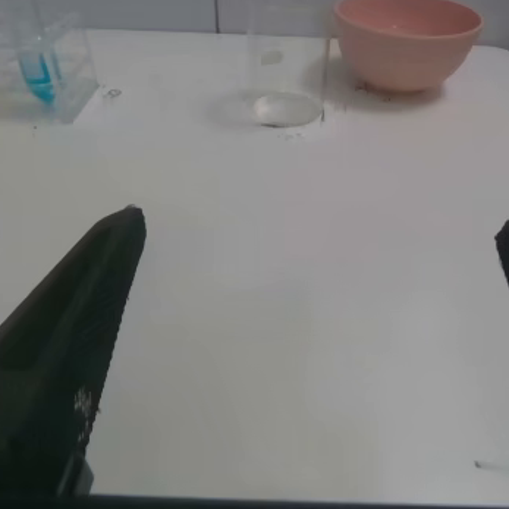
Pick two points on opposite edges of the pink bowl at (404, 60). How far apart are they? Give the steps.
True size ≈ 12.7 cm
Opposite edges: (339, 41), (474, 41)
Size in the image = 474 − 339 = 135 px
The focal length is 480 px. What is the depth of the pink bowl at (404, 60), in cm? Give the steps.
Depth = focal length × true size ÷ size in the image = 480 × 12.7 ÷ 135 = 45.2 cm
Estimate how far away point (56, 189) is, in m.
0.365
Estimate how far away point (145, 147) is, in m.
0.414
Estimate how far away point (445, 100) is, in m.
0.498
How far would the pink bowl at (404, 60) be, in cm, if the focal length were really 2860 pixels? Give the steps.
Depth = focal length × true size ÷ size in the image = 2860 × 12.7 ÷ 135 = 269.1 cm
